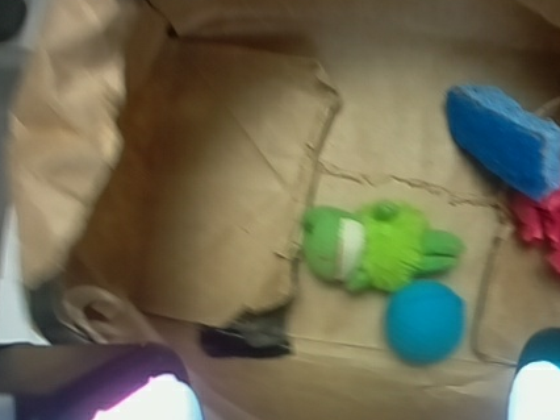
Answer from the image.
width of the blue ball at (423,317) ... 0.038 m.
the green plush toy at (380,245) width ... 0.044 m.
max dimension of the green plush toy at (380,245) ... 0.078 m.
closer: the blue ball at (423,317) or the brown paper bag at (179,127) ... The blue ball.
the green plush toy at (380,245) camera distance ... 0.208 m.
